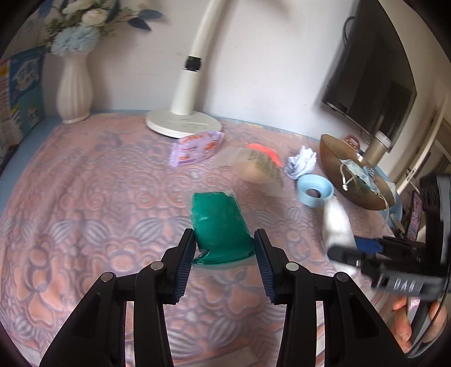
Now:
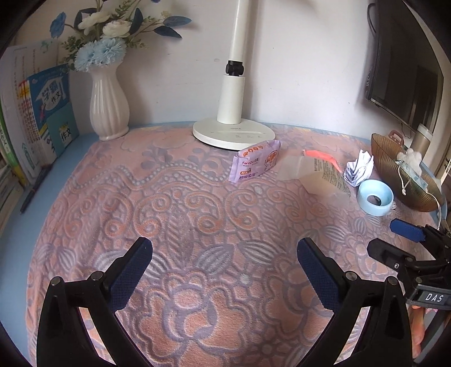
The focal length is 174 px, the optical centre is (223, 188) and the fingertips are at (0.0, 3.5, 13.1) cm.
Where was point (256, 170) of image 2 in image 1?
[195, 157]
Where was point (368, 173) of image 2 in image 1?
[309, 168]
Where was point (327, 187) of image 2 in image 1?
[259, 176]
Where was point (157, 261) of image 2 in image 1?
[100, 229]
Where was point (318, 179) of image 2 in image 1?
[251, 169]
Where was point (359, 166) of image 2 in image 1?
[301, 161]
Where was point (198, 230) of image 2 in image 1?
[136, 204]
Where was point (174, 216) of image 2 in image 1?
[118, 192]
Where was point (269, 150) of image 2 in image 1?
[208, 139]
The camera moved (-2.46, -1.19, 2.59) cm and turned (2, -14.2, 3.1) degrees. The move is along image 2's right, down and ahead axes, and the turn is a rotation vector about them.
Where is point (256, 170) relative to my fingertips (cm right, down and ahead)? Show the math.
Match in image 1: (195, 157)
Lens distortion: too large to triangulate
Depth by eye ≈ 22.1 cm
Right of the camera = (x - centre x) · depth / focal length = (256 - 223) · 22.1 / 174 = 4.2 cm
Down from the camera = (y - centre y) · depth / focal length = (170 - 188) · 22.1 / 174 = -2.3 cm
From the fingertips = (right, down, depth) - fingertips = (4.2, -2.3, 22.1) - (0.0, 3.5, 13.1) = (4.2, -5.8, 9.0) cm
Between the fingers? no
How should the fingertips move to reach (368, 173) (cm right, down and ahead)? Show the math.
Match in image 1: (309, 168)
Lens distortion: too large to triangulate
Depth by eye ≈ 21.8 cm
Right of the camera ≈ 24.7 cm
Down from the camera ≈ -2.6 cm
From the fingertips = (right, down, depth) - fingertips = (24.7, -2.6, 21.8) - (0.0, 3.5, 13.1) = (24.7, -6.1, 8.7) cm
Between the fingers? no
